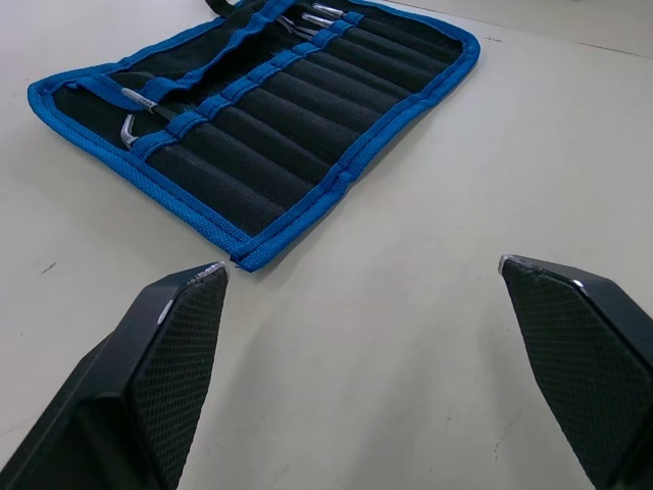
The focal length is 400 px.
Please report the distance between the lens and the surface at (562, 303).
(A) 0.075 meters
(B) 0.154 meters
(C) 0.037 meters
A
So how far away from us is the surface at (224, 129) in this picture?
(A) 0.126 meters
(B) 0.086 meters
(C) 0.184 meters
C
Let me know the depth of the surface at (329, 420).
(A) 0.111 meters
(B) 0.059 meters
A
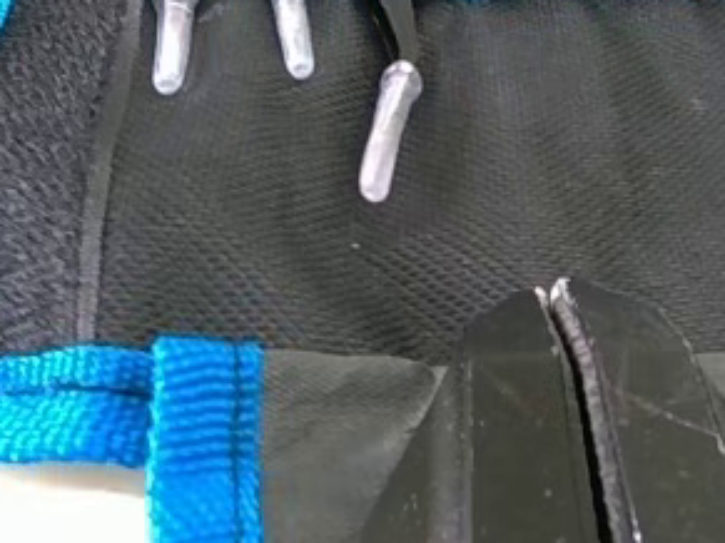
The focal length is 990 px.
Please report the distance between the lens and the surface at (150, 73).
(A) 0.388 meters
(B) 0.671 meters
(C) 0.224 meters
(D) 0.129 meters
D
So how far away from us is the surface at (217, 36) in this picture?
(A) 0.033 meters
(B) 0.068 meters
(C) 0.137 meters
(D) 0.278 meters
C
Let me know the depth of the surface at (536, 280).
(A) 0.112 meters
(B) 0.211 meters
A
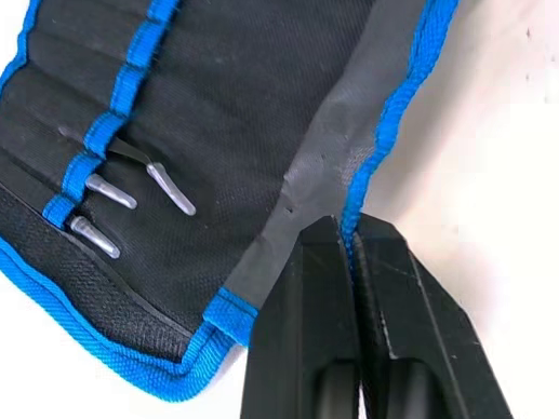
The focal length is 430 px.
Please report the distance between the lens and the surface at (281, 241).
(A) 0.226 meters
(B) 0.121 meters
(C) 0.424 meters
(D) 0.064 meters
B
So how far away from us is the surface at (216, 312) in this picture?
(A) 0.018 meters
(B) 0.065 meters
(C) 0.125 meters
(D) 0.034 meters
C
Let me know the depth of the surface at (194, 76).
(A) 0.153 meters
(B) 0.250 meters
A
